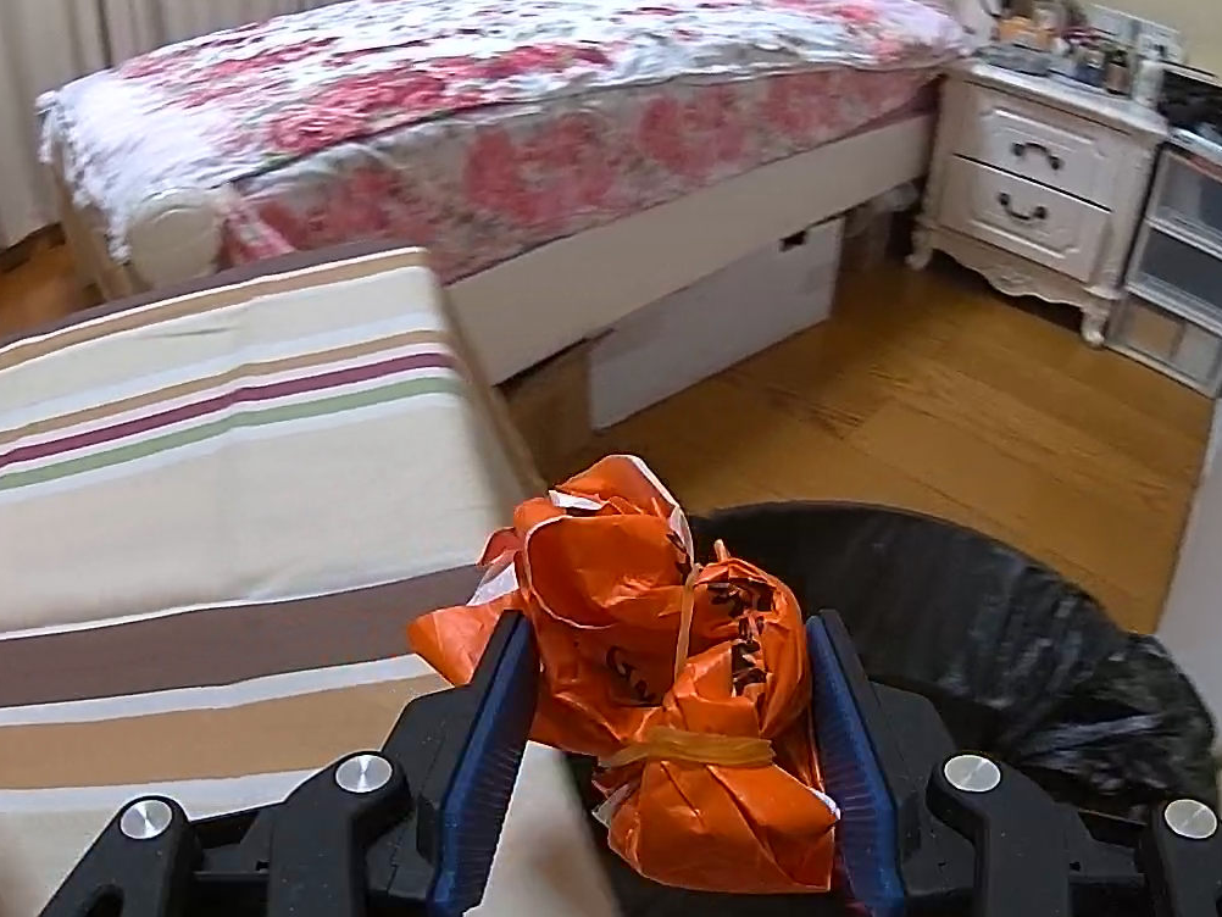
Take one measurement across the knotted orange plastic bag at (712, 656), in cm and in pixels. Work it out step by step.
Physical span ≈ 3.9 cm
Endpoints: (600, 770), (784, 585)
Span in pixels = √((784 - 600)² + (770 - 585)²) = 261 px
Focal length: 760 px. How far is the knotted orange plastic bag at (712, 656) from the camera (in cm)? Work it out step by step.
Distance = focal length × physical span / span in pixels = 760 × 3.9 / 261 = 11.4 cm
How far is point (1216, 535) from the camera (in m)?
0.862
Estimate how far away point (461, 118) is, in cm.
74.6
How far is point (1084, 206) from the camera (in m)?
1.442
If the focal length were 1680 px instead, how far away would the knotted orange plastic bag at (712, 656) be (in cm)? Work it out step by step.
Distance = focal length × physical span / span in pixels = 1680 × 3.9 / 261 = 25.1 cm
